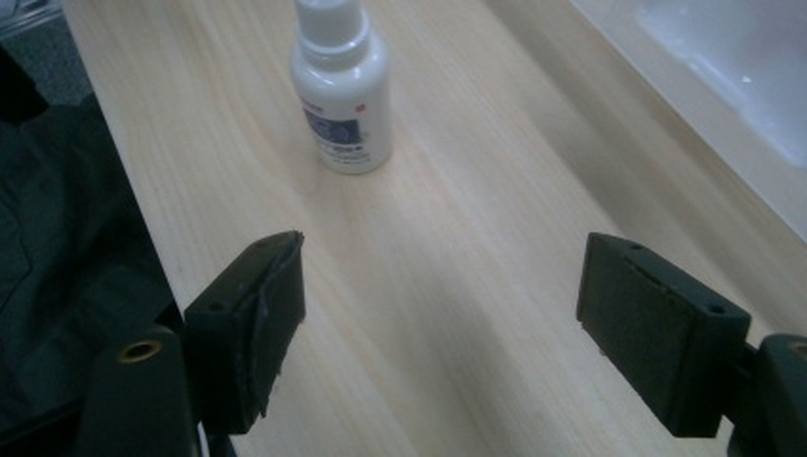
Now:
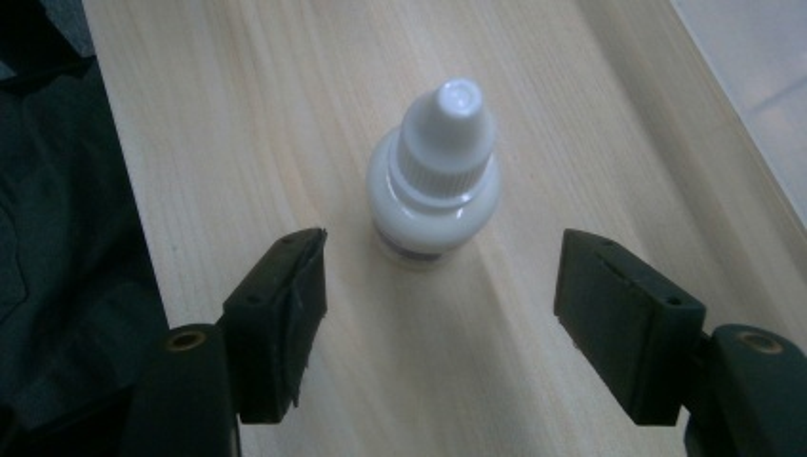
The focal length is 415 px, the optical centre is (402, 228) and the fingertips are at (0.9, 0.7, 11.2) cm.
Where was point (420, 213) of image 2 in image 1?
[326, 70]
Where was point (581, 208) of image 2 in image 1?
[485, 111]
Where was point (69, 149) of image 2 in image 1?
[61, 153]
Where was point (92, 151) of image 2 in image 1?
[79, 154]
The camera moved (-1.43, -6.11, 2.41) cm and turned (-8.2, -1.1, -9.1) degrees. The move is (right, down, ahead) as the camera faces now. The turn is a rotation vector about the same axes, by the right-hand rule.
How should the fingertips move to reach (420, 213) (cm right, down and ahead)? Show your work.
Same point in image 1: (326, 70)
Lens distortion: small
With the camera's turn undone = (326, 70) rotated by (8.2, 1.1, 9.1) degrees = (362, -12)
Disparity in y = -12 - 213 = -225 px
Pixels from centre = -12 - 228 = -240 px
Depth = (focal length * move down - pixels from centre * move ahead) / disparity = (415 * (-6.11) - (-240) * 2.41) / (-225) = (-2535.65 - (-578.4)) / (-225) = -1957.25 / (-225) = 8.7 cm
Right of the camera = (x - centre x) * depth / focal length = (420 - 402) * 8.7 / 415 = 0.4 cm
Down from the camera = (y - centre y) * depth / focal length = (213 - 228) * 8.7 / 415 = -0.3 cm
From the fingertips = (right, down, depth) - fingertips = (0.4, -0.3, 8.7) - (0.9, 0.7, 11.2) = (-0.5, -1.0, -2.5) cm
Would closing now pinch that exact spot? maybe
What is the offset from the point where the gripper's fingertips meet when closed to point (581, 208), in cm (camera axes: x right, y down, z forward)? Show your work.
Same point in image 1: (485, 111)
Lens distortion: small
With the camera's turn undone = (485, 111) rotated by (8.2, 1.1, 9.1) degrees = (521, 60)
Disparity in y = 60 - 208 = -148 px
Pixels from centre = 60 - 228 = -168 px
Depth = (focal length * move down - pixels from centre * move ahead) / disparity = (415 * (-6.11) - (-168) * 2.41) / (-148) = (-2535.65 - (-404.88)) / (-148) = -2130.77 / (-148) = 14.4 cm
Right of the camera = (x - centre x) * depth / focal length = (581 - 402) * 14.4 / 415 = 6.2 cm
Down from the camera = (y - centre y) * depth / focal length = (208 - 228) * 14.4 / 415 = -0.7 cm
From the fingertips = (right, down, depth) - fingertips = (6.2, -0.7, 14.4) - (0.9, 0.7, 11.2) = (5.3, -1.4, 3.2) cm
Would closing now pinch that exact spot? no
